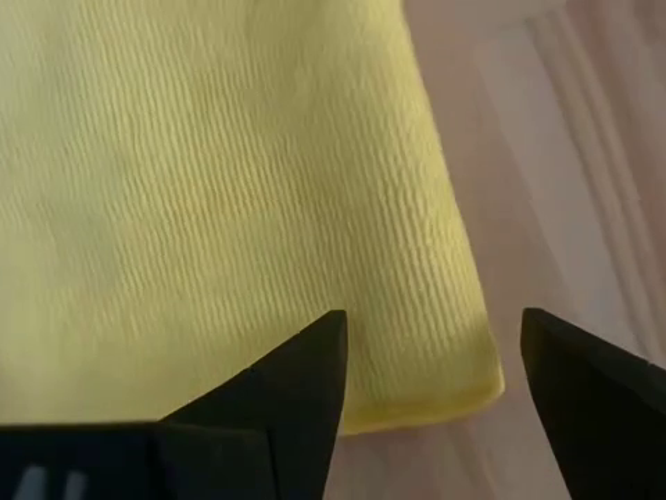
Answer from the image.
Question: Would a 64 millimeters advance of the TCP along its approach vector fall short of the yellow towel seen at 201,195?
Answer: Nope.

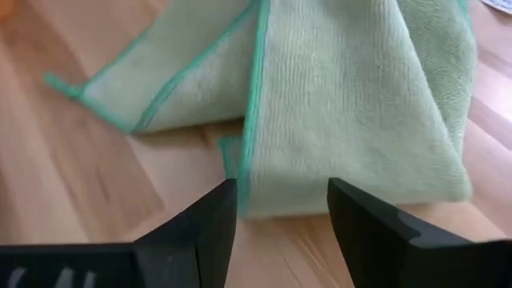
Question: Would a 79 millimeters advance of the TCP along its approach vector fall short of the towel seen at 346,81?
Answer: Nope.

